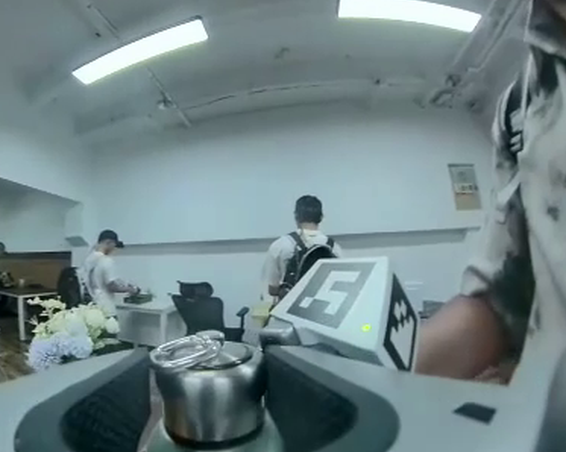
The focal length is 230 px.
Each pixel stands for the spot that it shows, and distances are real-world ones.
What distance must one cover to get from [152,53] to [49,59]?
1.37m

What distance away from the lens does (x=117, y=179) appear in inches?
100.76

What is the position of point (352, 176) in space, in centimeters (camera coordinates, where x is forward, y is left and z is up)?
(268.5, -80.2, 55.3)

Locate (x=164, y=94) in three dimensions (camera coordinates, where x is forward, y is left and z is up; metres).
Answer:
(2.026, 1.162, 1.441)

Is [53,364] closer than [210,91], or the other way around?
[53,364]

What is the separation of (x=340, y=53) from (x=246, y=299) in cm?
289.6

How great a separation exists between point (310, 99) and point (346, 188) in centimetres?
116.5

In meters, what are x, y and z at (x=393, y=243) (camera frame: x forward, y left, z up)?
(2.656, -1.262, -0.186)

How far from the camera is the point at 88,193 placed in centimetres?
244.7

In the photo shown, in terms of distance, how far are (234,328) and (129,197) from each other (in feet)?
7.11

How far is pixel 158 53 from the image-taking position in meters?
1.35

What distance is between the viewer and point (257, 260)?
8.515 ft

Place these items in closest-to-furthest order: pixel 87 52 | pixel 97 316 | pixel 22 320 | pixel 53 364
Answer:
pixel 53 364 → pixel 97 316 → pixel 87 52 → pixel 22 320

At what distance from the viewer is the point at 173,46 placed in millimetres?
1332

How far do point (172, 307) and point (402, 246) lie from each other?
8.692 feet

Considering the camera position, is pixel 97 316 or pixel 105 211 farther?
pixel 105 211

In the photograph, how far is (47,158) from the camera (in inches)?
69.06

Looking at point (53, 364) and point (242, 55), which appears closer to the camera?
point (53, 364)

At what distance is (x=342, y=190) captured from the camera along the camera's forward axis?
266.3cm

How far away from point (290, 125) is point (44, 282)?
4380mm

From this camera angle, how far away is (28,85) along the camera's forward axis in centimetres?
133.7

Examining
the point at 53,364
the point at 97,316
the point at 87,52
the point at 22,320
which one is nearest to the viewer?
the point at 53,364

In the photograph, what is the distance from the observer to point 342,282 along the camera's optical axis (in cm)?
15.4
